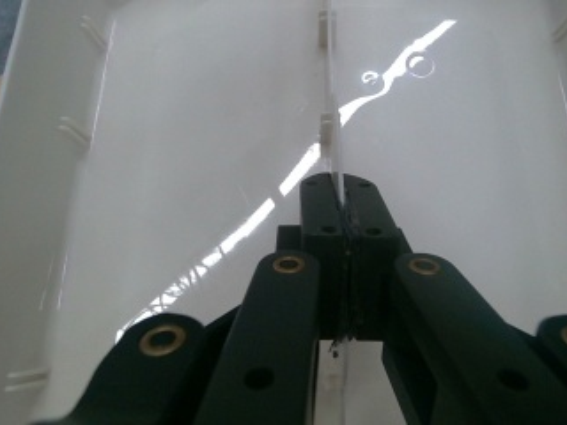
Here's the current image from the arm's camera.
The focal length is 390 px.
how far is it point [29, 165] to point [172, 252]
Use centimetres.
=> 7.0
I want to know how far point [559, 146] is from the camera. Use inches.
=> 6.5
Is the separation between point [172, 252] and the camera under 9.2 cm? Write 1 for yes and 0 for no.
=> 0
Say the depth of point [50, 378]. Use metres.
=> 0.171
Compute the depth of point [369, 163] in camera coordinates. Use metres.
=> 0.177
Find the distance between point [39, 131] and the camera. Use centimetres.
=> 17.6
